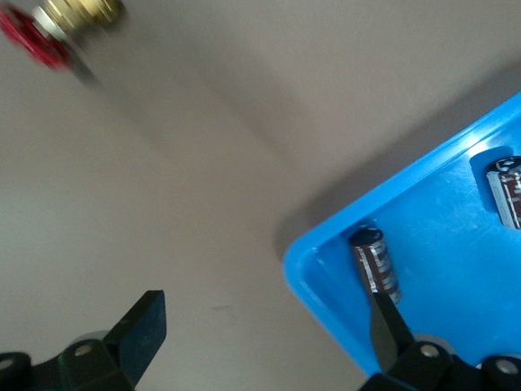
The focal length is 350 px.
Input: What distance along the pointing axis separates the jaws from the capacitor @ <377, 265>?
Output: That'd be 107 millimeters.
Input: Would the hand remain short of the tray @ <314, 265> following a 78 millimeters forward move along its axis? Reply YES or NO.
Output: YES
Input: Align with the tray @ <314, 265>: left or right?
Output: Right, that's it.
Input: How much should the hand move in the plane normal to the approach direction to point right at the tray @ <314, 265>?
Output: Go 31 millimeters right and 25 millimeters down.
